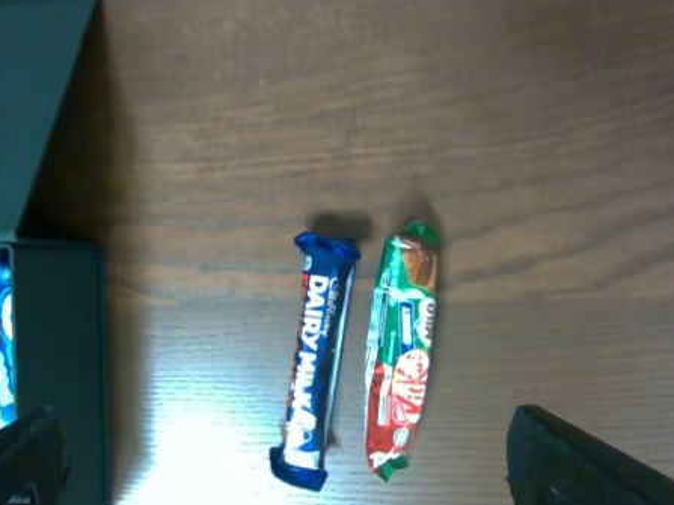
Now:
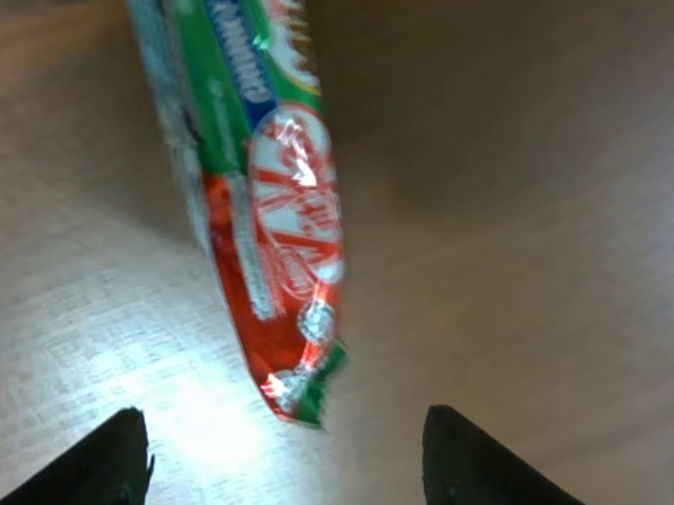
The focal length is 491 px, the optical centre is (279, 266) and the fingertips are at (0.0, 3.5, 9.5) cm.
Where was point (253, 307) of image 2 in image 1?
[377, 420]
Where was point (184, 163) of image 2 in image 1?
[370, 353]
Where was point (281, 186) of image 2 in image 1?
[405, 377]
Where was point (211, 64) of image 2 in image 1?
[395, 325]
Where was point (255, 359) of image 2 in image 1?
[371, 442]
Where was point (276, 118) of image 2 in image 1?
[412, 353]
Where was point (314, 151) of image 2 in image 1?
[422, 368]
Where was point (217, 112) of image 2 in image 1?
[391, 342]
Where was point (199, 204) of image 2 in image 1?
[371, 371]
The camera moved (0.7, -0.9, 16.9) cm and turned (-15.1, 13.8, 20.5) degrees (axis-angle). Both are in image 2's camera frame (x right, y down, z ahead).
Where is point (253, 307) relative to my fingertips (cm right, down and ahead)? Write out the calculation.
In image 1: (377, 420)
Lens distortion: too large to triangulate
Estimated depth: about 10.8 cm
Right of the camera = (x - centre x) * depth / focal length = (253 - 279) * 10.8 / 491 = -0.6 cm
Down from the camera = (y - centre y) * depth / focal length = (307 - 266) * 10.8 / 491 = 0.9 cm
Offset = (right, down, depth) - fingertips = (-0.6, 0.9, 10.8) - (0.0, 3.5, 9.5) = (-0.6, -2.6, 1.3) cm
Would closing now pinch that exact spot? no
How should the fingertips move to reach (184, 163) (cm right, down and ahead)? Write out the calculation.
In image 1: (370, 353)
Lens distortion: small
Without the rotation = (370, 353) rotated by (15.1, -13.8, -20.5) degrees = (253, 209)
Shift in x = 253 - 184 = 69 px
Pixels from centre = 253 - 279 = -26 px
Depth = (focal length * move right - pixels from centre * move ahead) / shift = (491 * 0.7 - (-26) * 16.9) / 69 = (343.7 - (-439.4)) / 69 = 783.1 / 69 = 11.3 cm
Right of the camera = (x - centre x) * depth / focal length = (184 - 279) * 11.3 / 491 = -2.2 cm
Down from the camera = (y - centre y) * depth / focal length = (163 - 266) * 11.3 / 491 = -2.4 cm
Offset = (right, down, depth) - fingertips = (-2.2, -2.4, 11.3) - (0.0, 3.5, 9.5) = (-2.2, -5.9, 1.8) cm
Would closing now pinch that exact spot? no
